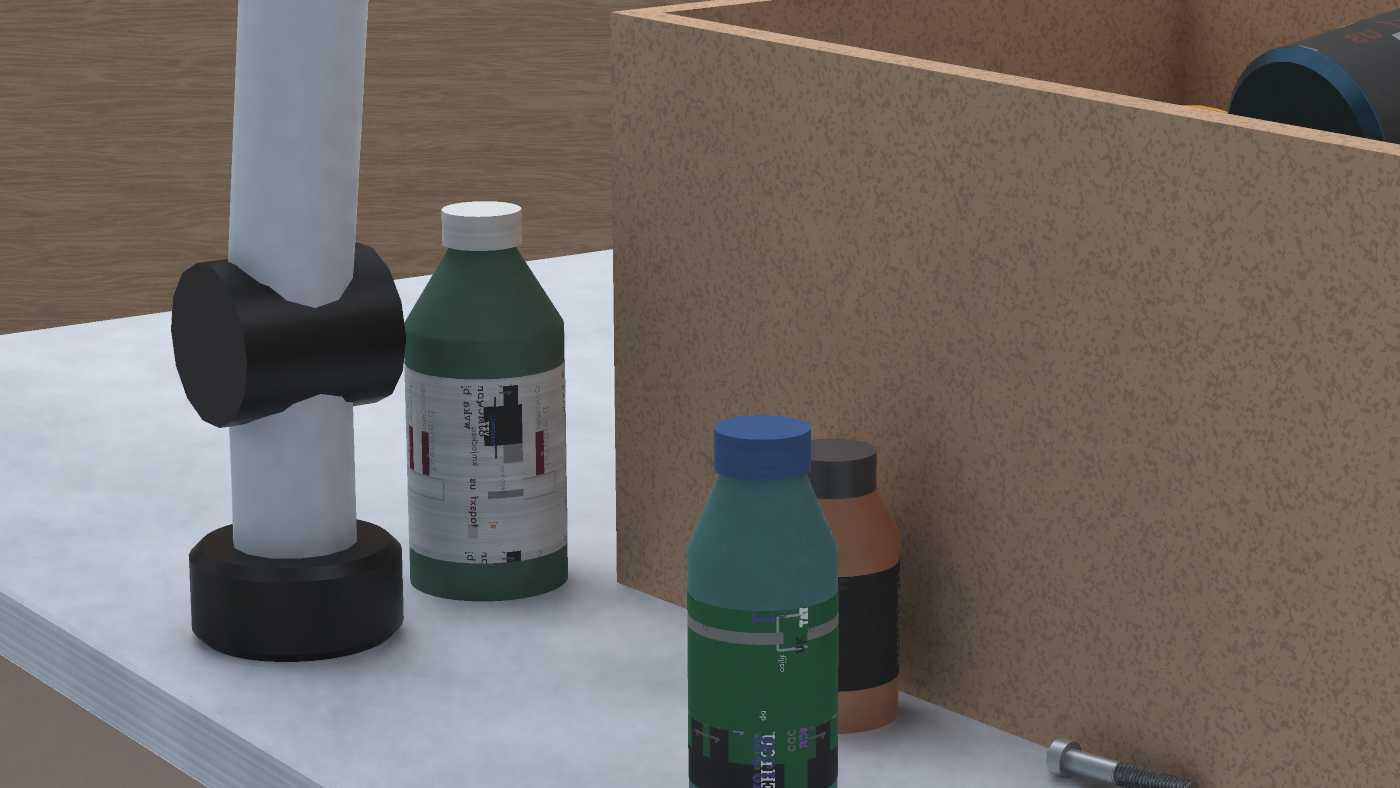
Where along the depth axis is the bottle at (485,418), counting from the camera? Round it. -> Around 1.4 m.
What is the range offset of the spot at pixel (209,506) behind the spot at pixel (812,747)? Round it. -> Estimated 0.4 m.
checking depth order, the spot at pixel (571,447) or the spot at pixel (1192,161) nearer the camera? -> The spot at pixel (1192,161) is the nearer one.
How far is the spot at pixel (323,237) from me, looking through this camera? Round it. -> Estimated at 1.3 m.
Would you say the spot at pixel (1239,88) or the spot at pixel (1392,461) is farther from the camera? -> the spot at pixel (1239,88)
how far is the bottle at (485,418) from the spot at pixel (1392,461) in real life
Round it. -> I get 0.4 m.
